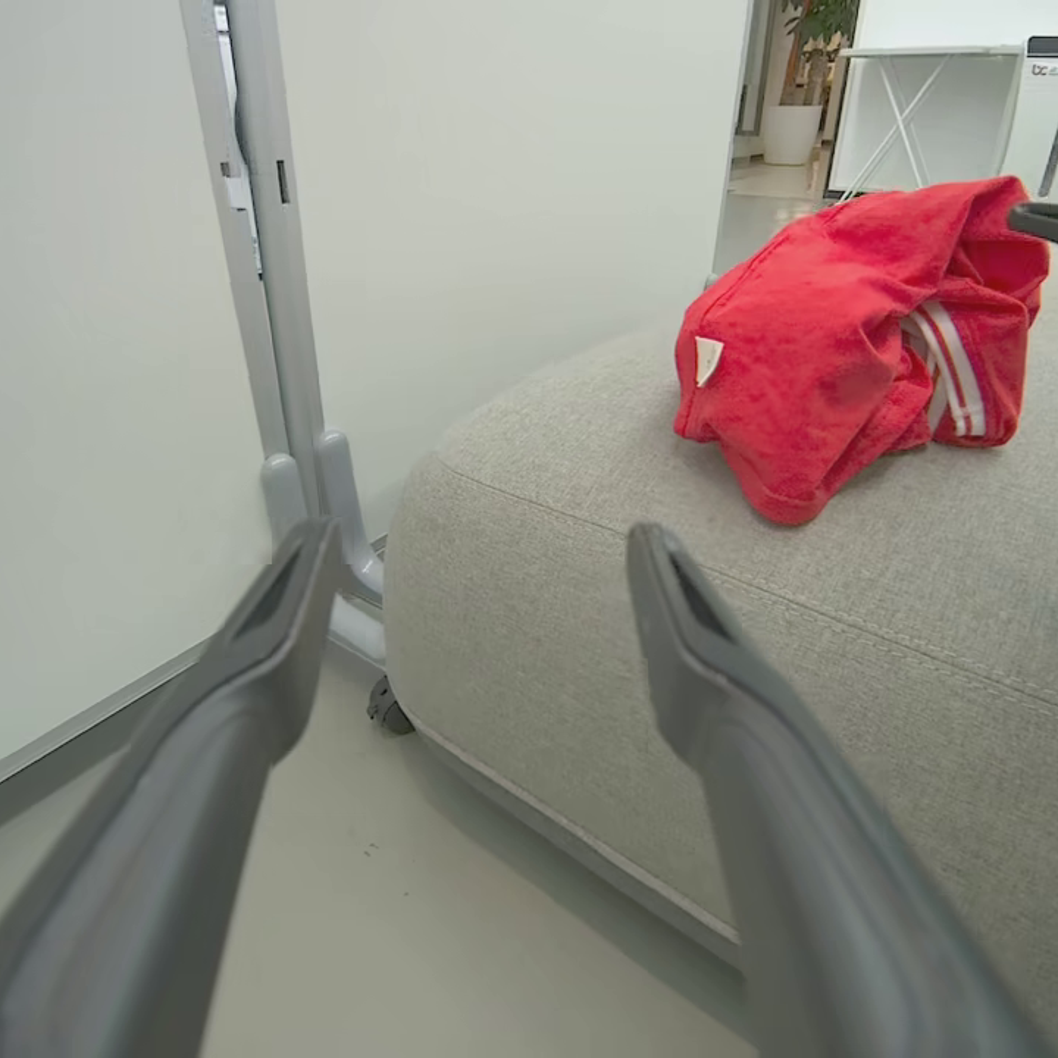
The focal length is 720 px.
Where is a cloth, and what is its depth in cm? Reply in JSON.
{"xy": [854, 340], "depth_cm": 33.6}
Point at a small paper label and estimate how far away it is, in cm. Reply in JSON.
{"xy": [704, 343], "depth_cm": 39.2}
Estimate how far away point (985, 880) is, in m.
0.299
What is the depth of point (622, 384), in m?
0.513
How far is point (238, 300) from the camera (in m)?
0.628
